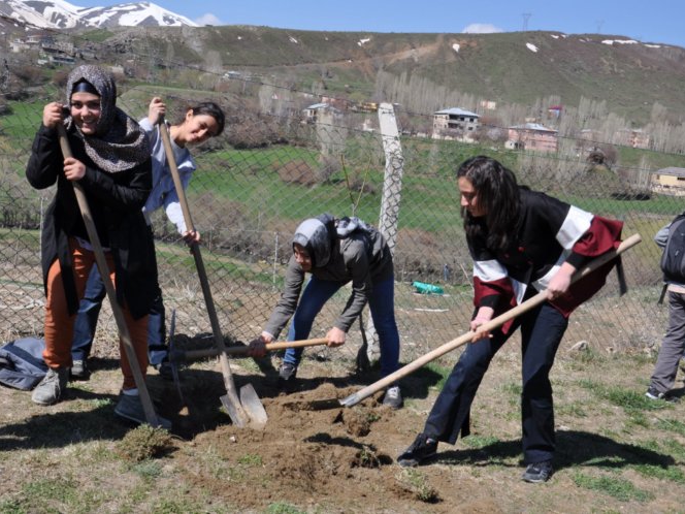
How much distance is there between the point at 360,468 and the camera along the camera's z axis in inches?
147

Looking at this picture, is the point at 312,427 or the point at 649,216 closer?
the point at 312,427

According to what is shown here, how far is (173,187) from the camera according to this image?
4313mm

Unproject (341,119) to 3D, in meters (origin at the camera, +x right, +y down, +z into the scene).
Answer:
(-0.01, -1.45, 7.29)

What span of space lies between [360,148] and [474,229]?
2316 mm

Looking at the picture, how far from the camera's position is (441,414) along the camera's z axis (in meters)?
3.85

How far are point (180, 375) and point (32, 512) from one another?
1884mm

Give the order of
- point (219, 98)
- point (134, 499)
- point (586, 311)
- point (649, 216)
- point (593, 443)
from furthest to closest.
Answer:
point (219, 98)
point (586, 311)
point (649, 216)
point (593, 443)
point (134, 499)

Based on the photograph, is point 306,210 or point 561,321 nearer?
point 561,321

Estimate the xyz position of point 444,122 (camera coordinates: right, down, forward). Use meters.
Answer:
(1.05, -1.39, 7.16)

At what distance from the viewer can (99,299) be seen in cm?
430

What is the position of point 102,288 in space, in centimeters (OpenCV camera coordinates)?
(-148, 19, 425)

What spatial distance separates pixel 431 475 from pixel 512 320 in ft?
3.13

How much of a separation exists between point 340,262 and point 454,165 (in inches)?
181

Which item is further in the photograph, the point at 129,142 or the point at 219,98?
the point at 219,98

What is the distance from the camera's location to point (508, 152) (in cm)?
711

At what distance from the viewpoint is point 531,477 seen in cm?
387

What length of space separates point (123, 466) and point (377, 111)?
3.31 m

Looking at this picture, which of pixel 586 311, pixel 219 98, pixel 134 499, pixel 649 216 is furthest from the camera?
pixel 219 98

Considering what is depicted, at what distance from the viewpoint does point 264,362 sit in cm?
530

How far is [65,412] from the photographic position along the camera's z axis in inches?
154

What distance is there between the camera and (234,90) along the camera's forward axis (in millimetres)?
13728

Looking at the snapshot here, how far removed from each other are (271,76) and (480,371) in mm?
72215
